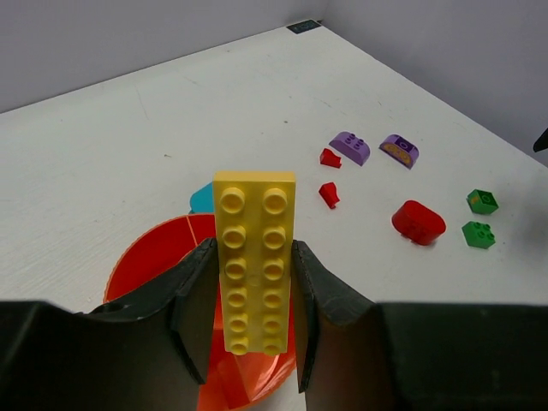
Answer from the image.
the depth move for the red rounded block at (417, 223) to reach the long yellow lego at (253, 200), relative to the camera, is closer
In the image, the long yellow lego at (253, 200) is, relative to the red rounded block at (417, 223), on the left.
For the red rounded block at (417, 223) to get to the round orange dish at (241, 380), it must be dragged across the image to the left.
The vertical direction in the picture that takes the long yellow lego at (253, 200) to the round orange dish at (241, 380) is down.
